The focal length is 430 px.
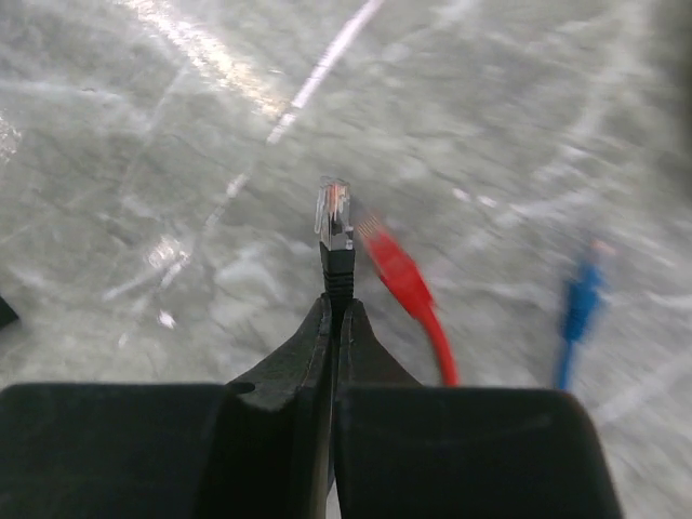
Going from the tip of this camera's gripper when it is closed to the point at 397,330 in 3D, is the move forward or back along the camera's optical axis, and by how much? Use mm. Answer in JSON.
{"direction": "forward", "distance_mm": 24}

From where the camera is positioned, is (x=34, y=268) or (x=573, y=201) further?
(x=573, y=201)

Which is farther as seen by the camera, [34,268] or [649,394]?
[649,394]

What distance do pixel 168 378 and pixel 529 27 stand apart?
189mm

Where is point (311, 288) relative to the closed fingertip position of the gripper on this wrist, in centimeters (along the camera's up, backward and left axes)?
(0.7, -1.5, 1.1)

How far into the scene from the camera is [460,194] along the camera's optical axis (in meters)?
0.164

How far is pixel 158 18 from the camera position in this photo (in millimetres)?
137

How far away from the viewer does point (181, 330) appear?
161 millimetres

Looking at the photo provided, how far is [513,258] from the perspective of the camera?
173 millimetres

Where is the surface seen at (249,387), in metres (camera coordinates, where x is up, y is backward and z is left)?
(-0.022, -0.073, 0.018)

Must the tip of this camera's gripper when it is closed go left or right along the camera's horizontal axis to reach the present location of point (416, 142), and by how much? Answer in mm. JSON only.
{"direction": "right", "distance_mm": 29}

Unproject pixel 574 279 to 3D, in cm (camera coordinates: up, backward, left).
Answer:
(-0.9, -17.9, -9.3)

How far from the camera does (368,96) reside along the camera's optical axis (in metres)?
0.152

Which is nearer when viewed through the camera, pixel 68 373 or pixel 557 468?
pixel 557 468

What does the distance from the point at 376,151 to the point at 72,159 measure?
0.105 metres

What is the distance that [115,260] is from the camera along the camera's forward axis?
152 mm

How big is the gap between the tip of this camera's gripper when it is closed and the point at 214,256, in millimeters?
50

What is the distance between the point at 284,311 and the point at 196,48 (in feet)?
0.320

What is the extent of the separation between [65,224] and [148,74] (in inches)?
2.35

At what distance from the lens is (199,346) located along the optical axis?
163mm

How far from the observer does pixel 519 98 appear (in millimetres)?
159

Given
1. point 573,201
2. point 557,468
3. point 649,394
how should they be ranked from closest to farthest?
point 557,468 → point 573,201 → point 649,394

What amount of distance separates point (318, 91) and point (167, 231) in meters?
0.074

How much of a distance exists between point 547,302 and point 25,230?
0.201 m

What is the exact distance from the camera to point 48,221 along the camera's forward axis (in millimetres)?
146

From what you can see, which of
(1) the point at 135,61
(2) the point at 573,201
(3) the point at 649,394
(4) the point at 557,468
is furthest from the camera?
(3) the point at 649,394

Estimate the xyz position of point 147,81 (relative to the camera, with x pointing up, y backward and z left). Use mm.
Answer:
(59, -141, 69)
